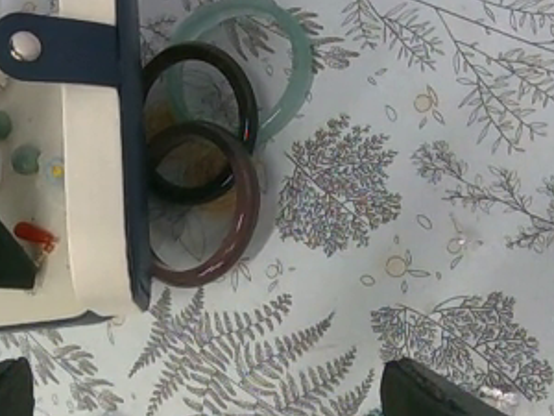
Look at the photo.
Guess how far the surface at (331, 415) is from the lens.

Its depth is about 318 mm.

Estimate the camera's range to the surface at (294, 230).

The surface at (294, 230) sits about 339 mm away.

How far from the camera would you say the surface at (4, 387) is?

Around 122 mm.

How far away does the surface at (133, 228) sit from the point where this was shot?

I'd say 249 mm.

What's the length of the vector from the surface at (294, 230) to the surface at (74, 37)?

Just about 142 mm.

